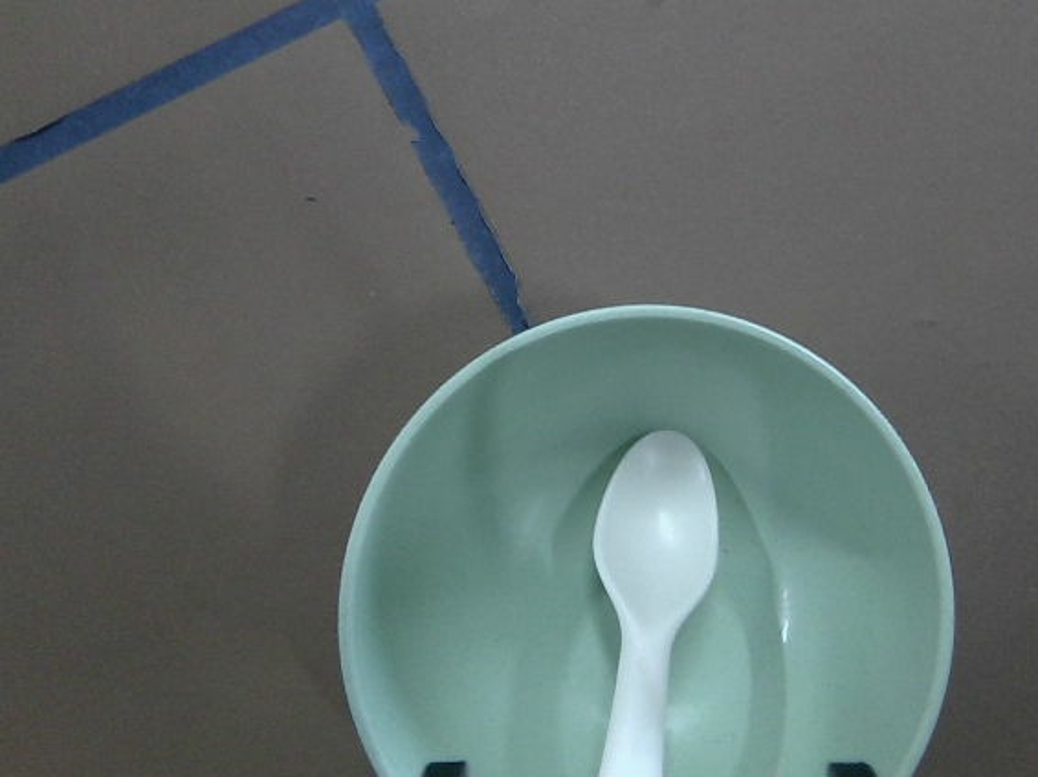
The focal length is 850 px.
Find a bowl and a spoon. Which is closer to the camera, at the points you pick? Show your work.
Bowl: pixel (431, 519), depth ≈ 20.7 cm
Spoon: pixel (655, 530), depth ≈ 22.9 cm
Depths: 20.7 < 22.9
Closer to the camera: bowl
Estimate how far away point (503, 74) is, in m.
0.25
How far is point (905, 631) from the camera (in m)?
0.20
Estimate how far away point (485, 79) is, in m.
0.25
